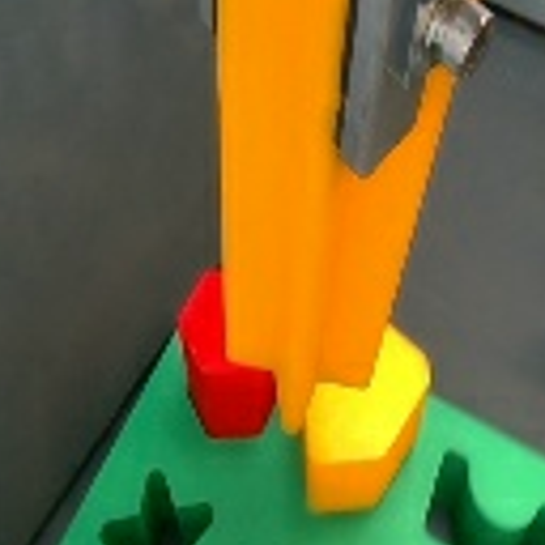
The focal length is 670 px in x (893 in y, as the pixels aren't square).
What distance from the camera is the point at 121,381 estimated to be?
0.419m

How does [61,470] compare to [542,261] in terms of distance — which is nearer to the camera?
[61,470]

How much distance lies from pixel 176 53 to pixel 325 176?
31.6cm

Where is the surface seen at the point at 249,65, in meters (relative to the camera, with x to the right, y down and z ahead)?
(-0.005, -0.035, 0.147)

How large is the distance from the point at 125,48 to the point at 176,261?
4.36 inches

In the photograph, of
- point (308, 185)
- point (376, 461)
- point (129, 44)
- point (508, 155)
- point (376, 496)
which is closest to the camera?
point (308, 185)

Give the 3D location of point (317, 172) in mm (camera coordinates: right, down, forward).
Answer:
(11, -18, 159)

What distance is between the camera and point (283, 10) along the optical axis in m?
0.137

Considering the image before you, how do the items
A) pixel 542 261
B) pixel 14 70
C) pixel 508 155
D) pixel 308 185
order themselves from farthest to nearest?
pixel 508 155 → pixel 542 261 → pixel 14 70 → pixel 308 185

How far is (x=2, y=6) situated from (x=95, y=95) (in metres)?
0.068

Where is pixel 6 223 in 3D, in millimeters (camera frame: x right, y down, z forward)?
(-153, -21, 379)

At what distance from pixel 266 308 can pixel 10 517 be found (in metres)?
0.245

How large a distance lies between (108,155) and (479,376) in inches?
10.13

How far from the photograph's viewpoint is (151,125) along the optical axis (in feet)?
1.434

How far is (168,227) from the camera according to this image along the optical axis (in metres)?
0.443

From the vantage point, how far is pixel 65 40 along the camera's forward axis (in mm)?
404

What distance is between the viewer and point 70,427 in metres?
0.398

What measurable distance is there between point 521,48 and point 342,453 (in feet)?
1.294

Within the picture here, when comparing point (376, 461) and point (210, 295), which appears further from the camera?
point (210, 295)

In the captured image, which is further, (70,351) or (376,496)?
(70,351)

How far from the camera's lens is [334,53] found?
13.5 centimetres

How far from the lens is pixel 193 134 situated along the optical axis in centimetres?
45.8

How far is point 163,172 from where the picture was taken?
44.2 cm
